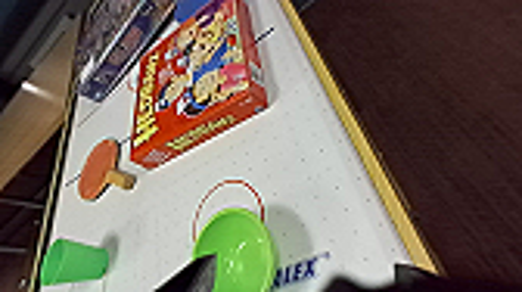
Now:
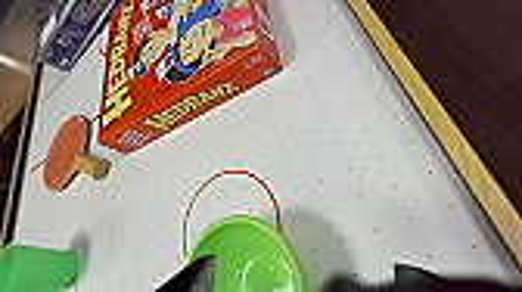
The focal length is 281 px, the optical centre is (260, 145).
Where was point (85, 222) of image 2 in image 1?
[115, 224]
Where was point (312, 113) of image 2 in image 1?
[287, 138]
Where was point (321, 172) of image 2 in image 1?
[291, 180]
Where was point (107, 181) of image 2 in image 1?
[134, 191]
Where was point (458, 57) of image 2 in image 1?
[440, 88]
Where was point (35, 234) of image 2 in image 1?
[71, 237]
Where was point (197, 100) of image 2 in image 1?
[207, 129]
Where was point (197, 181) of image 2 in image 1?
[204, 189]
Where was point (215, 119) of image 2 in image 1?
[220, 143]
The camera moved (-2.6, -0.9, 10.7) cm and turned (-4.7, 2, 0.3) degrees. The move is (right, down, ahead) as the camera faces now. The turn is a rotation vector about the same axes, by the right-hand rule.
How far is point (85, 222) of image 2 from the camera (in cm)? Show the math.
In image 1: (115, 224)
Lens distortion: small
Corrected for the turn = (115, 224) rotated by (4.7, -2, -0.3) degrees = (106, 202)
Parallax in x = 106 - 85 = 21 px
Pixels from centre = 106 - 260 = -154 px
Depth = (focal length * move right - pixels from centre * move ahead) / parallax = (281 * (-2.6) - (-154) * 10.7) / 21 = (-730.6 - (-1647.8)) / 21 = 917.2 / 21 = 43.7 cm
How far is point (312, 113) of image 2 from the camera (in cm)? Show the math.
In image 1: (287, 138)
Lens distortion: small
Corrected for the turn = (287, 138) rotated by (4.7, -2, -0.3) degrees = (277, 115)
Parallax in x = 277 - 312 = -35 px
Pixels from centre = 277 - 260 = 17 px
Depth = (focal length * move right - pixels from centre * move ahead) / parallax = (281 * (-2.6) - 17 * 10.7) / (-35) = (-730.6 - 181.9) / (-35) = -912.5 / (-35) = 26.1 cm
